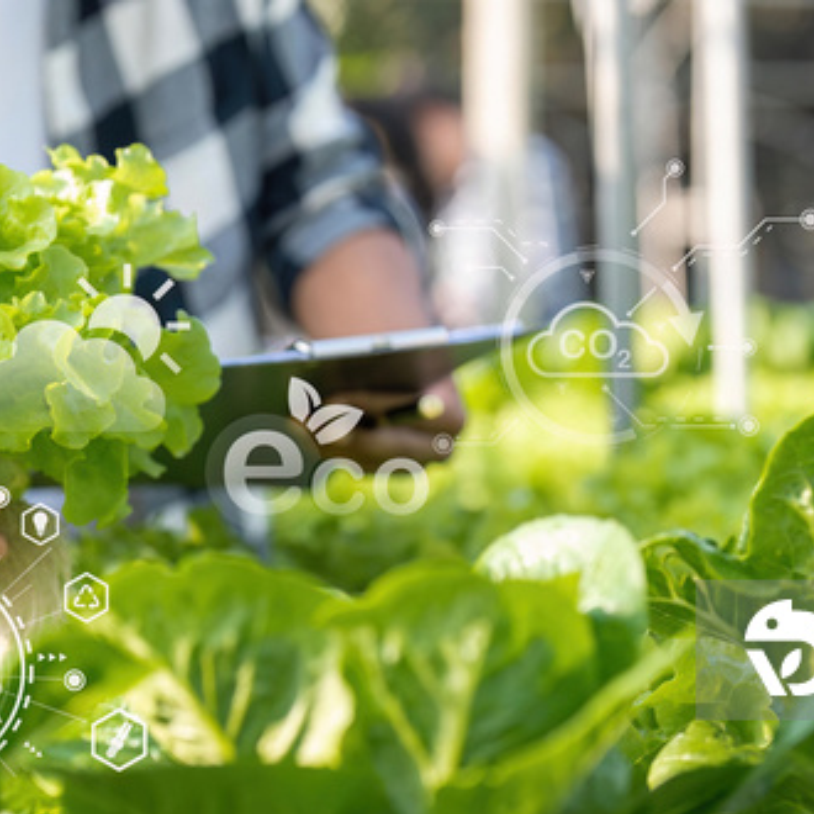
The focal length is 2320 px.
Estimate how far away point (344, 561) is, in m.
1.639
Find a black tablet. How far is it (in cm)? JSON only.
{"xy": [331, 378], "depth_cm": 116.3}
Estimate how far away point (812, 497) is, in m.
0.980
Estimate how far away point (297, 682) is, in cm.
86.4
